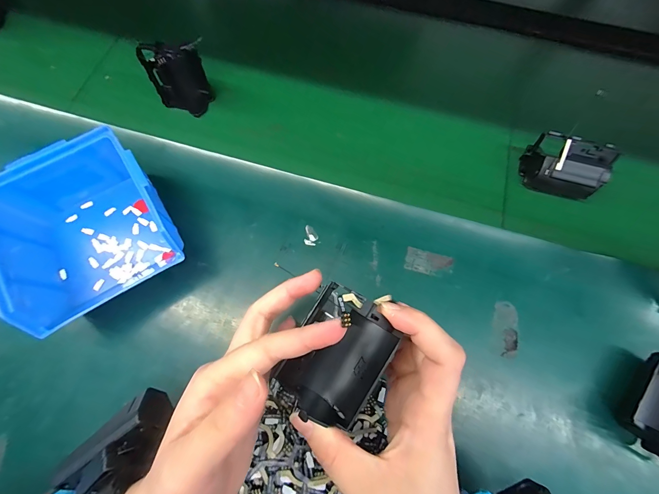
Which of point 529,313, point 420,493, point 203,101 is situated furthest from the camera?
point 203,101

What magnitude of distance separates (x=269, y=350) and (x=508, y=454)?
21.9cm

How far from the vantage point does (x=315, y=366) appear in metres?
0.197

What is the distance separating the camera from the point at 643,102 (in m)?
0.414

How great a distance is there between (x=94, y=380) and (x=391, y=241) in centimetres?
28.6

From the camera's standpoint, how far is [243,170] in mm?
322

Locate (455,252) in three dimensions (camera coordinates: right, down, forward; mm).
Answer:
(119, 5, 300)

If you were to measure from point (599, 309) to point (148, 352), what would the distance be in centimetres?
40.6

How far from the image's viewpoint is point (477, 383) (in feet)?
0.876

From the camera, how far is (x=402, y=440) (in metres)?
0.164

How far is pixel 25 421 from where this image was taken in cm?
25.5

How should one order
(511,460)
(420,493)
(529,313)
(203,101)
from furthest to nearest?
(203,101)
(529,313)
(511,460)
(420,493)

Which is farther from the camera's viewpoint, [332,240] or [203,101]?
[203,101]

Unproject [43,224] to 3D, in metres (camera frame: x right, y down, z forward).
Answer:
(-0.265, -0.021, 0.293)

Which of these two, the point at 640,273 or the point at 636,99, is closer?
the point at 640,273

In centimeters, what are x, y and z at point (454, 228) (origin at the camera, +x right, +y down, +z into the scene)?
(12.0, -1.8, 30.5)

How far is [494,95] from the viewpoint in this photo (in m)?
0.478

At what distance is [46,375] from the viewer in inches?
10.40

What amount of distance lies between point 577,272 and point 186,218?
380 mm

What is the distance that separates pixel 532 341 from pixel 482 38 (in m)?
0.417

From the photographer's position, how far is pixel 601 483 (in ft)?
0.798

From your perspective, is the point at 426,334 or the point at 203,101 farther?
the point at 203,101

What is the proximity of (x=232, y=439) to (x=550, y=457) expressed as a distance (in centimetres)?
25.5
